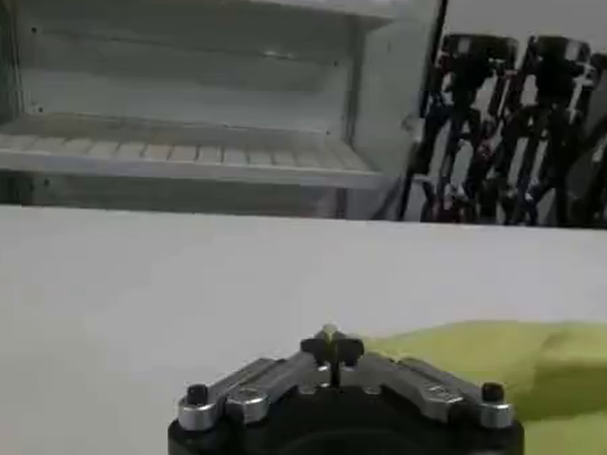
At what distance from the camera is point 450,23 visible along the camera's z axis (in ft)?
4.933

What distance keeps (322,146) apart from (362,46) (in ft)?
0.966

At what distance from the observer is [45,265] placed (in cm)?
38.2

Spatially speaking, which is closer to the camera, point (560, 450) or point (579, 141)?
point (560, 450)

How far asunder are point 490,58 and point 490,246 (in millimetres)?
685

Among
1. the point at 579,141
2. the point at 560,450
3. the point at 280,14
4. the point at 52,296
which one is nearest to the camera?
the point at 560,450

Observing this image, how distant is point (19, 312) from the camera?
0.318 meters

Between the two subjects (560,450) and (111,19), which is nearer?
(560,450)

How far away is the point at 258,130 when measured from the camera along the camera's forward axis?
1.286 m

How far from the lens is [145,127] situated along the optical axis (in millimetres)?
1157

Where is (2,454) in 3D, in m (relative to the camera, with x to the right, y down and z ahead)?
(-0.146, 0.110, 0.213)

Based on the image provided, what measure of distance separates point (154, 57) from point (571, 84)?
111.5 centimetres

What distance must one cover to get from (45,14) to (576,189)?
160.9 cm

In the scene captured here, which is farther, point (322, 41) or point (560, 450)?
point (322, 41)

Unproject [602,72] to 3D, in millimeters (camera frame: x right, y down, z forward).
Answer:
(914, -476, 1363)

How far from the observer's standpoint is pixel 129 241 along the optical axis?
17.51 inches

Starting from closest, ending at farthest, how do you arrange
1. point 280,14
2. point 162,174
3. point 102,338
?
point 102,338, point 162,174, point 280,14

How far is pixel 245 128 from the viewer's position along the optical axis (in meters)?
1.284

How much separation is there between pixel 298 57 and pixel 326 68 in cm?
8.6

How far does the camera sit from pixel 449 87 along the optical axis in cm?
117.9

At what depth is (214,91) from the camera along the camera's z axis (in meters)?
1.244

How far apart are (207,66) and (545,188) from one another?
1.110 metres

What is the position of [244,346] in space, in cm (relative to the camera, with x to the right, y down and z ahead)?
(-4.2, 8.3, 31.1)
